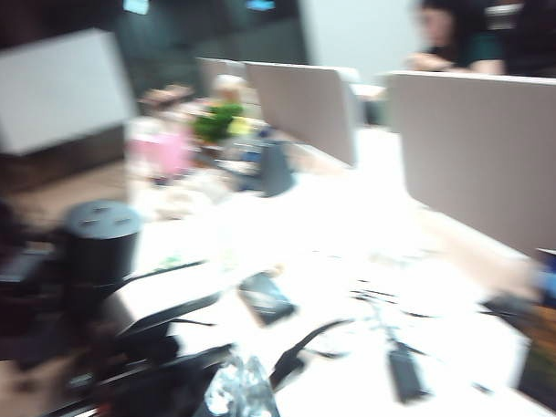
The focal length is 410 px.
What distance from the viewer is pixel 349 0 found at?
13.299ft

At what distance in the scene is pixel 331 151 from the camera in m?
1.499

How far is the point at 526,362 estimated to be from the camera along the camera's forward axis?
54.2cm

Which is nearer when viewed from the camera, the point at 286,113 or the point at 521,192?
the point at 521,192

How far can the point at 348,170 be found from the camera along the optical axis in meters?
1.417

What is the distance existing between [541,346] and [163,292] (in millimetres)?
497

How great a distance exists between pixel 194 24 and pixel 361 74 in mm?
2030

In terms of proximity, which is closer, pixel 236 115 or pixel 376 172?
pixel 376 172

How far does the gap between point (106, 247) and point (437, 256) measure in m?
0.731

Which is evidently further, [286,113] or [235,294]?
[286,113]

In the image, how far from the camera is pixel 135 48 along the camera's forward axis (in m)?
4.713

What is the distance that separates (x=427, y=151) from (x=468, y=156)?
127mm

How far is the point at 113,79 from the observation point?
160.44 inches

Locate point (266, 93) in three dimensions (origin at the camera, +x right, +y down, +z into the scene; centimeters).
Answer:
(-6.0, -58.2, 209.4)

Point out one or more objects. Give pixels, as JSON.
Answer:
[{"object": "thin black cable", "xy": [303, 346]}]

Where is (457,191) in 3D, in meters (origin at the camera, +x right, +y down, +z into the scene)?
(0.381, -0.037, 0.880)

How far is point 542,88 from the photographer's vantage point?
2.003 feet

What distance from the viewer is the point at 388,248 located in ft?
3.015
